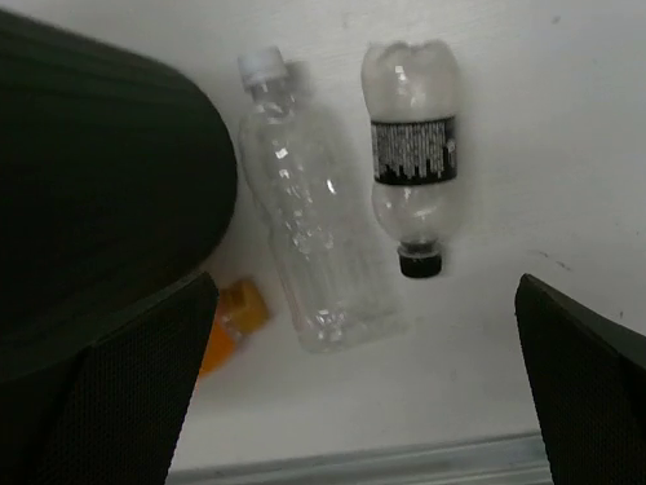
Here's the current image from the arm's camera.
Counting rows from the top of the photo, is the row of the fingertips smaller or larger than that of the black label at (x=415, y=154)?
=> Larger.
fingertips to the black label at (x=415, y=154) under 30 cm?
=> Yes.
